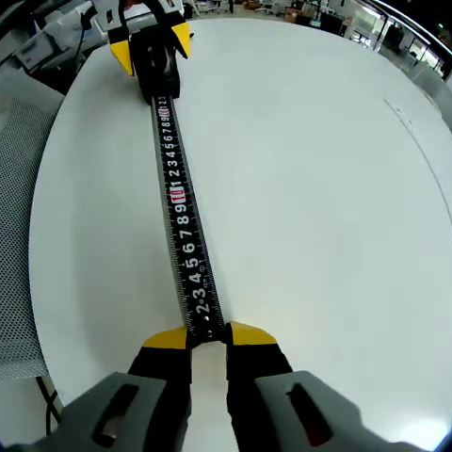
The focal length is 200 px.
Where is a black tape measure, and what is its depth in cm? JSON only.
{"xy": [192, 272], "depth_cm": 12.2}
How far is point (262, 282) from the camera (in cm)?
13.4
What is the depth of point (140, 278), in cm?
13.8
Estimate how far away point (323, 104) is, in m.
0.182
